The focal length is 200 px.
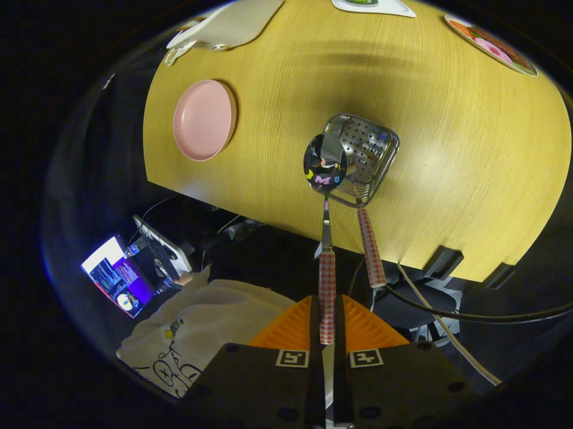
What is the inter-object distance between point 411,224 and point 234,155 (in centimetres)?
35.1

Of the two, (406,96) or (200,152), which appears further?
(200,152)

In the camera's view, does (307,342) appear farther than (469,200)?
No

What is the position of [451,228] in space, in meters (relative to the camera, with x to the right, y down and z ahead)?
(0.257, 0.023, 0.228)

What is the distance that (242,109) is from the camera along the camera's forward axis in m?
0.309

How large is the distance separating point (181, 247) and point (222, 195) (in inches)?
28.46

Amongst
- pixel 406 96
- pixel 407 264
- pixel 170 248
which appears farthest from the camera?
pixel 170 248

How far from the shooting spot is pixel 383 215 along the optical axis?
0.278m

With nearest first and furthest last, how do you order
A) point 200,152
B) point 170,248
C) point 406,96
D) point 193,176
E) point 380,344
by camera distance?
point 380,344, point 406,96, point 200,152, point 193,176, point 170,248

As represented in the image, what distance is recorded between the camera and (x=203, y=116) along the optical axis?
1.146 ft

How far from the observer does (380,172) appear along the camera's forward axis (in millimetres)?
225

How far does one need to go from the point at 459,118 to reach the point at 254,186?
1.232ft

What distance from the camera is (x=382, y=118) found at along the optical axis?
21.2 cm

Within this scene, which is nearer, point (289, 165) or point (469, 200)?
point (469, 200)

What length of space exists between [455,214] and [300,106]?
0.310 metres

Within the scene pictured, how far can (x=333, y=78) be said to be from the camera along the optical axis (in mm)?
215

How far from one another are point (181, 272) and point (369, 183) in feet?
3.600

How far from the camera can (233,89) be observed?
11.65 inches

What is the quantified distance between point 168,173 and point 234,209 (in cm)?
28.7

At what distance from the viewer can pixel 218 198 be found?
0.453 m

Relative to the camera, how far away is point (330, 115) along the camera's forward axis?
0.246 meters

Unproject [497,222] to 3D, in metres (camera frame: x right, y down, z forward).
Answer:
(0.333, 0.010, 0.174)

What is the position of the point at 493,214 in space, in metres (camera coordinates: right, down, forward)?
(0.317, -0.006, 0.174)
